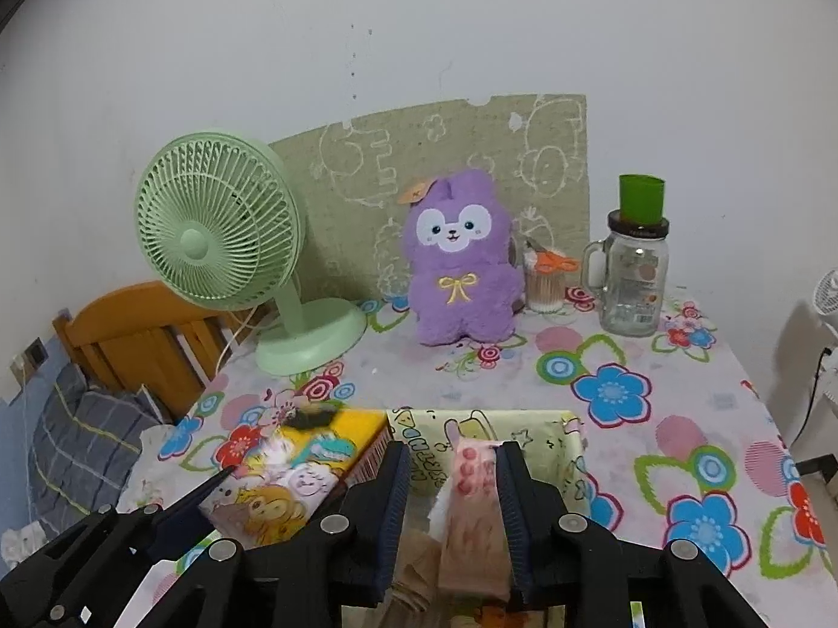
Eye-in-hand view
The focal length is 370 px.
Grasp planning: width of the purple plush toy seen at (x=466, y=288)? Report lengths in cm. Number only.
11.9
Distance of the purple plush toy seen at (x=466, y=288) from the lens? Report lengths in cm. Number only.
42.2
